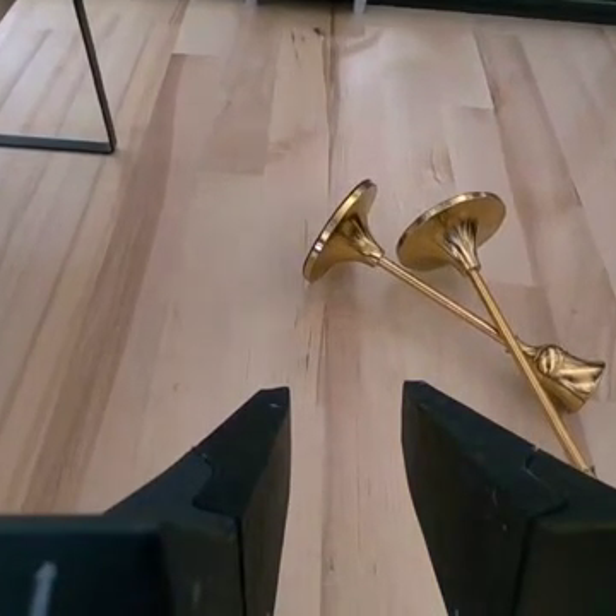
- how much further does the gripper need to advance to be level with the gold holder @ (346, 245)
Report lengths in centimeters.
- About 20.2 cm, forward only.
